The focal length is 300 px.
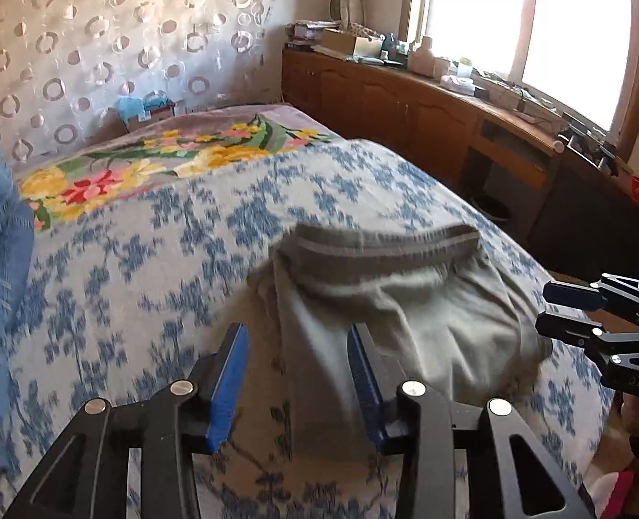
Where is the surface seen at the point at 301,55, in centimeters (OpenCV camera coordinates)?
(-9.2, -133.4, 162.4)

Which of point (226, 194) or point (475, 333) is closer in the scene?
point (475, 333)

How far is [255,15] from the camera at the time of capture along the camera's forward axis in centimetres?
141.6

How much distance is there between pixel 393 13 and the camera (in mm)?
1360

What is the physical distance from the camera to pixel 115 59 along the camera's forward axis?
3.677 feet

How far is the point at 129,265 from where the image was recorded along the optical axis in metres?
0.21

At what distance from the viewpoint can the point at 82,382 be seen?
0.441ft

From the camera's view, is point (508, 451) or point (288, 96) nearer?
point (508, 451)

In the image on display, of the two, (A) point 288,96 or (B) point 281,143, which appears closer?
(B) point 281,143

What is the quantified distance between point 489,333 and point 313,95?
189.9 centimetres

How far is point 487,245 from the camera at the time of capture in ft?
0.92

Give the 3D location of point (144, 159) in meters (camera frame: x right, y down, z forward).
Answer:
(-0.572, -0.334, 0.827)

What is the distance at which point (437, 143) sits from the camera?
1.25m

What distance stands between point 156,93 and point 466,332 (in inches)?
77.40

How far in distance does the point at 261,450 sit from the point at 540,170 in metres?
1.24

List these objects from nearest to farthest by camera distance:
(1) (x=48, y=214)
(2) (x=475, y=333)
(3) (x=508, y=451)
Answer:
1. (3) (x=508, y=451)
2. (2) (x=475, y=333)
3. (1) (x=48, y=214)

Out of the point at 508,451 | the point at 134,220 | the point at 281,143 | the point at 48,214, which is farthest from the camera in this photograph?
the point at 281,143

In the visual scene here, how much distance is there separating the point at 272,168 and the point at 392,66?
1.56 meters

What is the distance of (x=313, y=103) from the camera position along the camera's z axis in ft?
5.71

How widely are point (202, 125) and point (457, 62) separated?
133.3 cm

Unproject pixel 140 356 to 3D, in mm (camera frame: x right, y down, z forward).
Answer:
(-112, 62, 158)

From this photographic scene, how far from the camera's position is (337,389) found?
0.437 feet

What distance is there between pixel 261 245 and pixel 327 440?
15.9 centimetres
